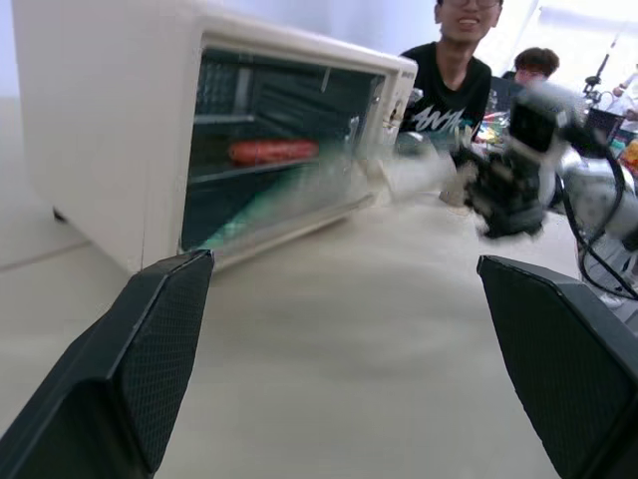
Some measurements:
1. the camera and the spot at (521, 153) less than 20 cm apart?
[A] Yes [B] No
[B] No
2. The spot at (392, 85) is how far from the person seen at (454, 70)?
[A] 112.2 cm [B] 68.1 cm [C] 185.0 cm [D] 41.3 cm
[B] 68.1 cm
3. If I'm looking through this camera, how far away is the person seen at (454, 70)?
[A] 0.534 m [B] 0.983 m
[B] 0.983 m
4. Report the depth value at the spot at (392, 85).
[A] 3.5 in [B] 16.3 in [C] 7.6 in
[B] 16.3 in
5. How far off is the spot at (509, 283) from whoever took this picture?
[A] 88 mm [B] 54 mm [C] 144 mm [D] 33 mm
[A] 88 mm
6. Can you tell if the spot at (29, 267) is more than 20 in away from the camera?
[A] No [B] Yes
[A] No
